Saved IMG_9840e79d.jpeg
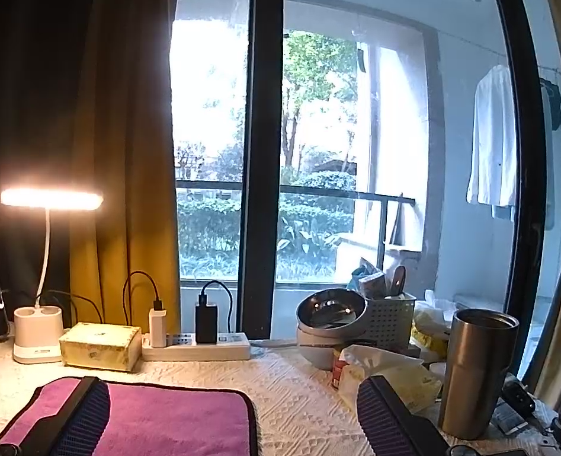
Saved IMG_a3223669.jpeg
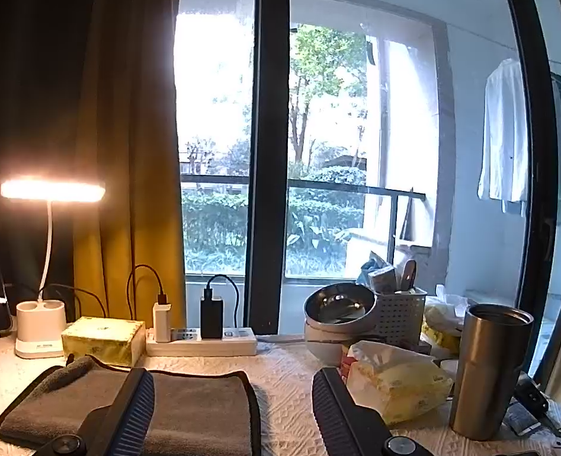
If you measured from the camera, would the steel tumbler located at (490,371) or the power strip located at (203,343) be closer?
the steel tumbler
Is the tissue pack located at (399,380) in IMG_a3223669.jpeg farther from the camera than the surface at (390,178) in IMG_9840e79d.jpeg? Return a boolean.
false
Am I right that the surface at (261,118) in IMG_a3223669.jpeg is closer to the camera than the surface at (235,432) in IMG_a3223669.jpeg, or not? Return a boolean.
false
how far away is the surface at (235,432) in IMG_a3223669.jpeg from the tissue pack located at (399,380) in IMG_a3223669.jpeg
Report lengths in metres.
approx. 0.206 meters
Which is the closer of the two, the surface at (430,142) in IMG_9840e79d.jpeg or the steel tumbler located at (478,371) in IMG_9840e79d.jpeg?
the steel tumbler located at (478,371) in IMG_9840e79d.jpeg
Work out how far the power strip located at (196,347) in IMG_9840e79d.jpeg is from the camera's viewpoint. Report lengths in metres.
approx. 0.585 meters
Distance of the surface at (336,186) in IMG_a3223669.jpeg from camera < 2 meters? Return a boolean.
false
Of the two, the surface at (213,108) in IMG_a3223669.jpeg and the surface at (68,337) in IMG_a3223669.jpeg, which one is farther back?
the surface at (213,108) in IMG_a3223669.jpeg
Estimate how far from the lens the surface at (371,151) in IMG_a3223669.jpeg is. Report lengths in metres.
approx. 2.320 meters
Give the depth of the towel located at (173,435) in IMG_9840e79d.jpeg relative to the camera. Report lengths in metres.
approx. 0.352 meters
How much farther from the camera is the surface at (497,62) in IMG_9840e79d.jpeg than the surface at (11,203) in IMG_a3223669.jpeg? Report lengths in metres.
1.219 meters
